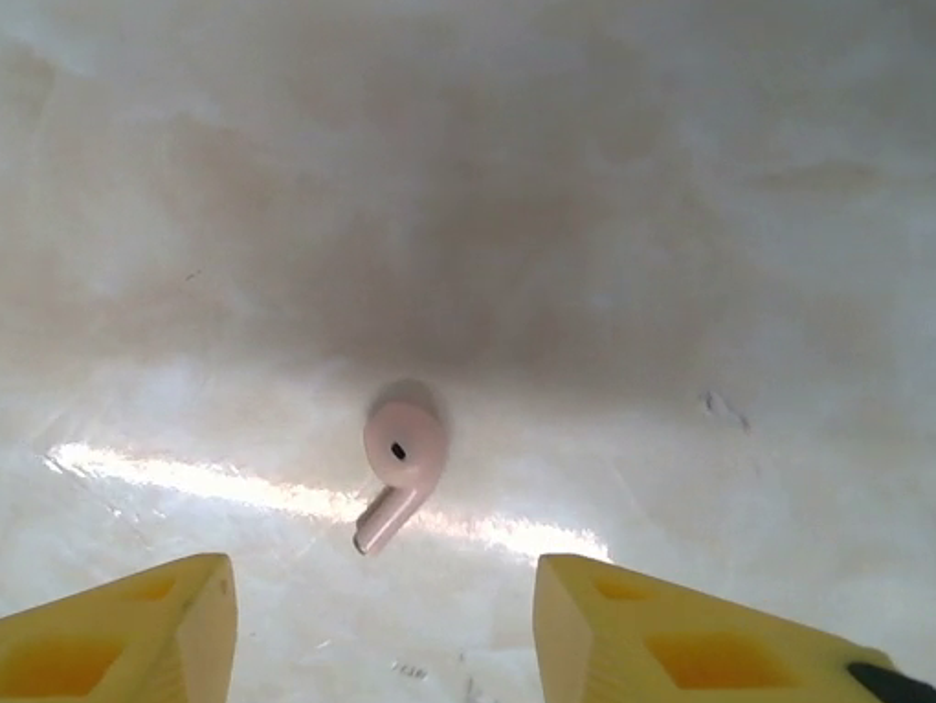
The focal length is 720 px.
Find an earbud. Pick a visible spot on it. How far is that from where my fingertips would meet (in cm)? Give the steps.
Where the fingertips would meet: at (387, 588), depth ≈ 9.3 cm
Earbud: at (404, 435), depth ≈ 14.5 cm
Ahead = object depth − fingertip depth = 14.5 − 9.3 = 5.2 cm
Right of the fingertips ≈ 0.4 cm
Down from the fingertips ≈ -1.1 cm
Total distance = √(ahead² + right² + down²) = √(5.2² + 0.4² + (-1.1)²) = 5.3 cm
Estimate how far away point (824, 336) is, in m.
0.14
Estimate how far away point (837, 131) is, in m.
0.13
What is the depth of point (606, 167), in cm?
13.4
